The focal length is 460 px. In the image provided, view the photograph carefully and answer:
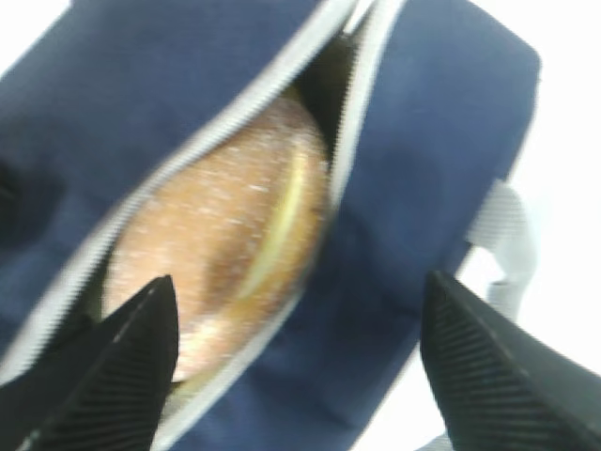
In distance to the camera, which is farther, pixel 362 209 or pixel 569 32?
pixel 569 32

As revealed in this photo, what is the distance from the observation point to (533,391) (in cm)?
6.9

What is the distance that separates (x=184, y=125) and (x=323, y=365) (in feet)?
0.29

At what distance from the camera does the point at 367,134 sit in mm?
147

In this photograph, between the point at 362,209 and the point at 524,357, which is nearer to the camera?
the point at 524,357

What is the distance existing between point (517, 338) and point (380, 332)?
0.217 ft

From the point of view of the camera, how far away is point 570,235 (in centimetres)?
26.3

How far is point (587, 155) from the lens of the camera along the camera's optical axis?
0.27 meters

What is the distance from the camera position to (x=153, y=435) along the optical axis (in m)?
0.10

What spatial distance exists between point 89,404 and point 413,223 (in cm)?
10.4

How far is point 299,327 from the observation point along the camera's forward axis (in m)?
0.15

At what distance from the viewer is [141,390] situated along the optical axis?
0.310ft

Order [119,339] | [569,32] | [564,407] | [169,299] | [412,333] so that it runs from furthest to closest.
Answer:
[569,32]
[412,333]
[169,299]
[119,339]
[564,407]

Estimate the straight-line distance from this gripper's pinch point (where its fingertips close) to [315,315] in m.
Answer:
0.03

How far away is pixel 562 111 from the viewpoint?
11.15 inches

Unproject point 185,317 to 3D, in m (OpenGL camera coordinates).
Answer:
(-0.036, -0.033, -0.140)

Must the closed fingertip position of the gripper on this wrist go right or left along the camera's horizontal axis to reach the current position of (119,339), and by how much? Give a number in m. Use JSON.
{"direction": "left", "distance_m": 0.033}

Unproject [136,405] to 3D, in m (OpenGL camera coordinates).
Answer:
(-0.033, -0.039, -0.093)

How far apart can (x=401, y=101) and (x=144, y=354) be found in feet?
0.34

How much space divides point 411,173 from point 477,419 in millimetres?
77

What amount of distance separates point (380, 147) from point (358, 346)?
0.06m

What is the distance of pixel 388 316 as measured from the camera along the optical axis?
148 millimetres

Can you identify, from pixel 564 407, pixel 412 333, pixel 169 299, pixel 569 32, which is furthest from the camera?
pixel 569 32

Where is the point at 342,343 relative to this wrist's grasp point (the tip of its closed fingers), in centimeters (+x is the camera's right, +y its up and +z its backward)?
(1.4, -1.9, -3.0)

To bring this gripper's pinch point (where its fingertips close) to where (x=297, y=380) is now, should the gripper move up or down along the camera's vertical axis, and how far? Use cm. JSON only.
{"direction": "down", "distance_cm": 3.1}

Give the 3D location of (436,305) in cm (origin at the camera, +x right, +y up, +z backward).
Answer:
(3.1, -2.3, -10.7)

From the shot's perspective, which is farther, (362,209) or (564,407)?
(362,209)
